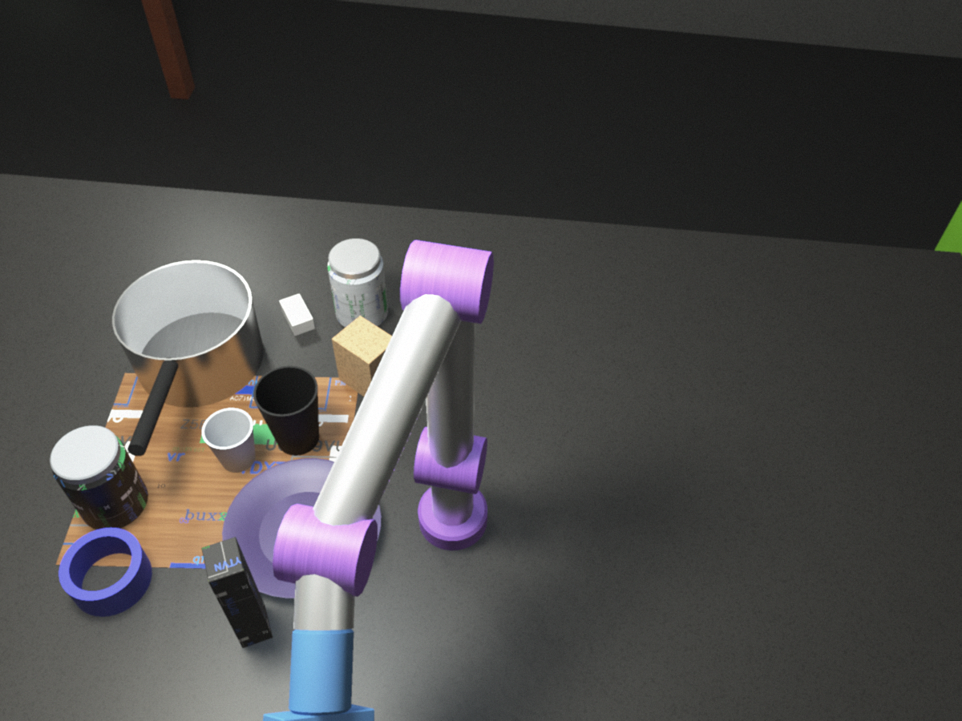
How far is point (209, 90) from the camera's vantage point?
10.367ft

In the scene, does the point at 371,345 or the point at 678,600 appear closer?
the point at 678,600

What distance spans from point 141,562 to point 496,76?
8.326 feet

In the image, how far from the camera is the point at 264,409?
1.228m

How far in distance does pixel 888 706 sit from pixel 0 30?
3.740m

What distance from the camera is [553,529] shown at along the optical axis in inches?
46.98

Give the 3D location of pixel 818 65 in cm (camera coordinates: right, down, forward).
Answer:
(126.6, -111.0, 329.7)

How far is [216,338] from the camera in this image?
1402mm

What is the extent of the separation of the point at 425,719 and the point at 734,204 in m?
2.157

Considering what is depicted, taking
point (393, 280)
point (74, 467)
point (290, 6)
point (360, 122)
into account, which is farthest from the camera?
point (290, 6)

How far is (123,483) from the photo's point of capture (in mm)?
1134

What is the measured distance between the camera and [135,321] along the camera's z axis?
1.352 metres

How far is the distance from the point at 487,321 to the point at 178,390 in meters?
0.491

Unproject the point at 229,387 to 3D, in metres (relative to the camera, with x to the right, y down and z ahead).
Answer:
(-0.377, 0.040, 1.317)

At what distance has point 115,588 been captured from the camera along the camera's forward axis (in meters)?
1.081

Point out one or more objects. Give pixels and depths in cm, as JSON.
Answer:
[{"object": "cup", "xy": [287, 399], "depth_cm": 126.3}, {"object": "block", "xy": [297, 314], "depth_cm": 141.0}]

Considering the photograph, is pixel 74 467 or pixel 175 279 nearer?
pixel 74 467

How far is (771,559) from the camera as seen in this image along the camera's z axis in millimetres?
1167
